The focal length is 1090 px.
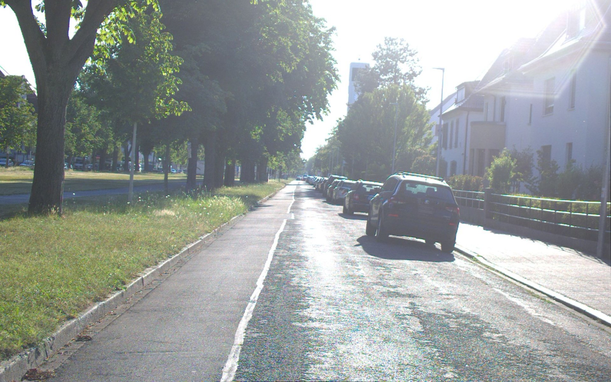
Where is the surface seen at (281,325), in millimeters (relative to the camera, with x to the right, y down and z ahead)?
(-228, 1443, 11484)

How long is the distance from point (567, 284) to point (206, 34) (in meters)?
35.6

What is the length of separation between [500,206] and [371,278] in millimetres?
24011

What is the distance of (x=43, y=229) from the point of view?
66.8 feet

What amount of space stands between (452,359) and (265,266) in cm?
956

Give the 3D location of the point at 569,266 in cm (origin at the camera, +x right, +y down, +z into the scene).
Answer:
(563, 166, 2303)

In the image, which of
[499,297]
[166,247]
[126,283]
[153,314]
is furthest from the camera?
[166,247]

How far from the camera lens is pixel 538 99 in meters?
62.1

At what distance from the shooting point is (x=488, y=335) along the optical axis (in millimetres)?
11245

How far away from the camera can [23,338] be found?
9152 millimetres

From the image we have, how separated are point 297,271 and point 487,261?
733cm

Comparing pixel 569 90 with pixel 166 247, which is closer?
pixel 166 247

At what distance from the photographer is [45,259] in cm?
1537

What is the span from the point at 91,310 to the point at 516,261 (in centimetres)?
1425

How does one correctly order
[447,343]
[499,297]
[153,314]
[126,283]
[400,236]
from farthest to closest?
[400,236] > [499,297] > [126,283] > [153,314] > [447,343]

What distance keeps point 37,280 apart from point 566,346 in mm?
5968

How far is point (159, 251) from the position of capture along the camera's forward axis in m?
19.0

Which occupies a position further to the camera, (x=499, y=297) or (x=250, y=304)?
(x=499, y=297)

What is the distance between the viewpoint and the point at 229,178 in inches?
2836

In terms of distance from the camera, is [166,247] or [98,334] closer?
[98,334]

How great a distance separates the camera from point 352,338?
1068 centimetres

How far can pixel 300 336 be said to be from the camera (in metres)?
10.6

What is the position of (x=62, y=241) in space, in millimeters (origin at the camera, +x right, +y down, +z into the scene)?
(-4072, 910, 18425)
